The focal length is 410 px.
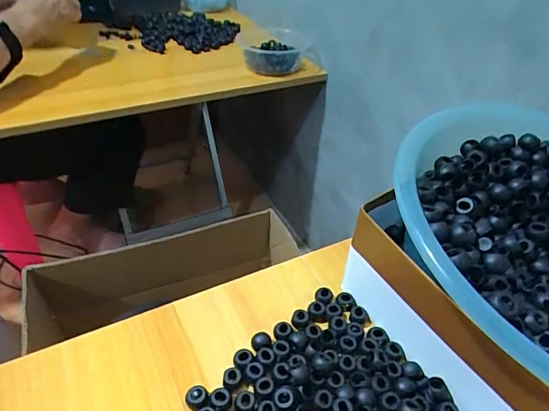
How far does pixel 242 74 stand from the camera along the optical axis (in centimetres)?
78.9

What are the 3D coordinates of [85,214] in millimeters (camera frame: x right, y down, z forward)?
(-453, 22, 976)

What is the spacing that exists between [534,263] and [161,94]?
0.605m

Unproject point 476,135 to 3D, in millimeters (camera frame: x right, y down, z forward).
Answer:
(193, -67, 392)

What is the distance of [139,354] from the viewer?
34.9 cm

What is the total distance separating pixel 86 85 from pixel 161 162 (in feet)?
2.082

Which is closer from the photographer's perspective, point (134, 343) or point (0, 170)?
point (134, 343)

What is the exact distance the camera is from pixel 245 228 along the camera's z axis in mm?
818

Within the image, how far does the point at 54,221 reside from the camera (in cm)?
99.0

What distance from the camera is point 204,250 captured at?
0.803m

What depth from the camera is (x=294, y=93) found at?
0.967m

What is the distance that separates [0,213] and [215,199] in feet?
2.219

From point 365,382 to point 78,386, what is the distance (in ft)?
0.761

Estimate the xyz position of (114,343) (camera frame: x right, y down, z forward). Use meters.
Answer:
(-0.140, 0.120, 0.357)

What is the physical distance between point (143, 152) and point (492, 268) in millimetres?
1181

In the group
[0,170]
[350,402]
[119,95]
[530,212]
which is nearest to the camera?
[350,402]

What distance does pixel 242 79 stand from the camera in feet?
2.655

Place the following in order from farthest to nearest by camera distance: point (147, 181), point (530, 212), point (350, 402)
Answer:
point (147, 181) → point (530, 212) → point (350, 402)

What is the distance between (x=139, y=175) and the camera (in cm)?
132.3

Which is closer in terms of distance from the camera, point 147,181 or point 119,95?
point 119,95

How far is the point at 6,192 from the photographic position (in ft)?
2.736

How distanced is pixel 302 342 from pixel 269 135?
94.6 cm

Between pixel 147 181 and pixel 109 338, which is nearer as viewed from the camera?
pixel 109 338
